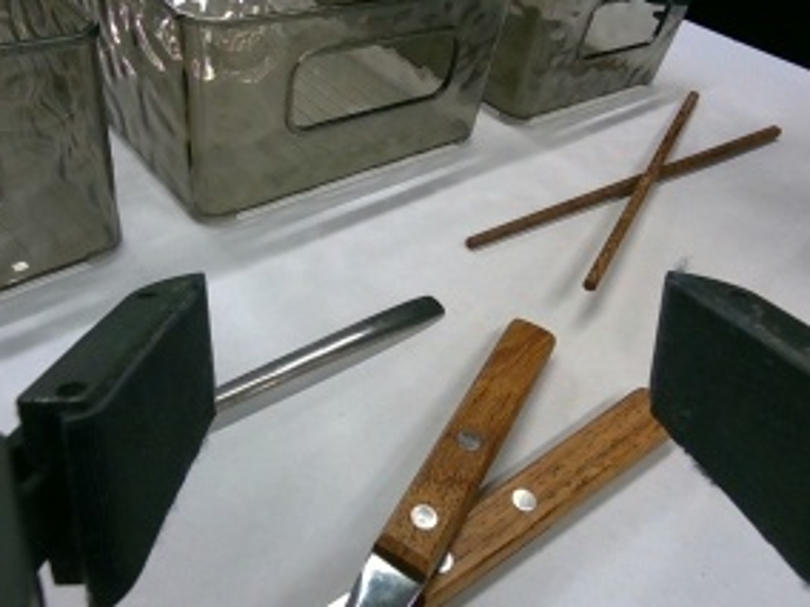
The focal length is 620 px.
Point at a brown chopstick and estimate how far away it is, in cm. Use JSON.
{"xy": [748, 143], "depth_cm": 35.6}
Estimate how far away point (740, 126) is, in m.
0.379
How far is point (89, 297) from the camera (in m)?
0.195
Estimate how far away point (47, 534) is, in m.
0.062
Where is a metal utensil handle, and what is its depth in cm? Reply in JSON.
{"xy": [440, 494], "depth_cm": 14.1}
